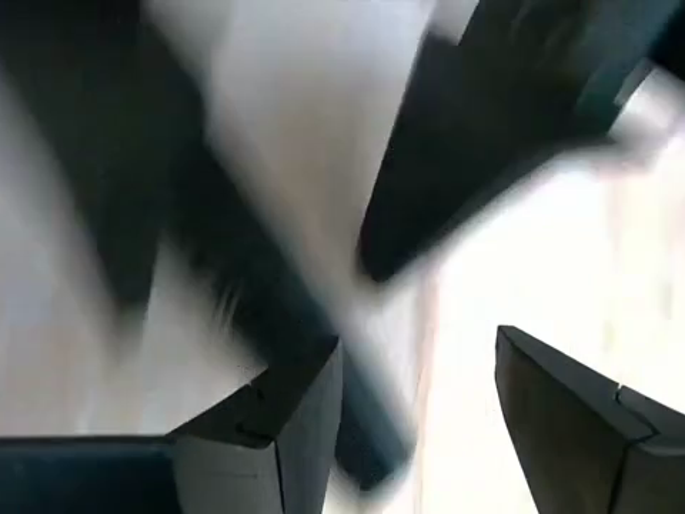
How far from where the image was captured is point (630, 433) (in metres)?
0.057

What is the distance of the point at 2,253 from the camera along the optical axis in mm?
90

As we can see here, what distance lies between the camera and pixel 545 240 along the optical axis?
0.610 ft

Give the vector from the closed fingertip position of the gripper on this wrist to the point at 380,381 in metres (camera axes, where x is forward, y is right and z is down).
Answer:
(0.028, -0.007, 0.017)

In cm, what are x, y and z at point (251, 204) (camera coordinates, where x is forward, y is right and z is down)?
(11.6, -2.2, -1.3)

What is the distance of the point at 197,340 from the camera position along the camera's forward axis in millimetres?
109

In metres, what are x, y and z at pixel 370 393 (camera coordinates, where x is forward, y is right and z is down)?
(0.133, 0.008, 0.039)

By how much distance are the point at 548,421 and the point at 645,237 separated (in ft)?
0.682

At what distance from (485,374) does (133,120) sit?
0.446ft

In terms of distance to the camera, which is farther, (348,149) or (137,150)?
(348,149)

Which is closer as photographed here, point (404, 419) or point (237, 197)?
point (237, 197)

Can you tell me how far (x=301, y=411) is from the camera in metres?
0.069

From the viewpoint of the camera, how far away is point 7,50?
0.091 metres

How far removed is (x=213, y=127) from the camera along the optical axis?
11.1cm

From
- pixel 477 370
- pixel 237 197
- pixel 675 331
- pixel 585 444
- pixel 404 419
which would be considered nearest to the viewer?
pixel 585 444

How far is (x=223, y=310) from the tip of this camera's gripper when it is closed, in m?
0.047

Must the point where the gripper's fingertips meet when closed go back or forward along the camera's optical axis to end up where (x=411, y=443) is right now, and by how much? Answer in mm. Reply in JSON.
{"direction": "forward", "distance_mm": 35}

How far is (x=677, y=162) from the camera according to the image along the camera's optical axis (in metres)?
0.255

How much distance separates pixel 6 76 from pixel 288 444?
86mm

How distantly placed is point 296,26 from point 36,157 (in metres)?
0.070

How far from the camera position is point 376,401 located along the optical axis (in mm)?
134

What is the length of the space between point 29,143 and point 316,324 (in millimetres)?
74

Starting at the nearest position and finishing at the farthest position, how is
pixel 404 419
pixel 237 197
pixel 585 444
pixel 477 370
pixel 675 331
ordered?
pixel 585 444 < pixel 237 197 < pixel 404 419 < pixel 477 370 < pixel 675 331

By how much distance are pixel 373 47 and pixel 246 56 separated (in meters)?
0.041

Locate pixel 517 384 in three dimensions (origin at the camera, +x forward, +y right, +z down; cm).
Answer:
(8.9, 3.5, 2.5)

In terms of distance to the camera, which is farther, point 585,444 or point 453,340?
point 453,340

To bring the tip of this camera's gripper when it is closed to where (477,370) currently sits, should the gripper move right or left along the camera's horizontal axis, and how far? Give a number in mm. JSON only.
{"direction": "right", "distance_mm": 30}
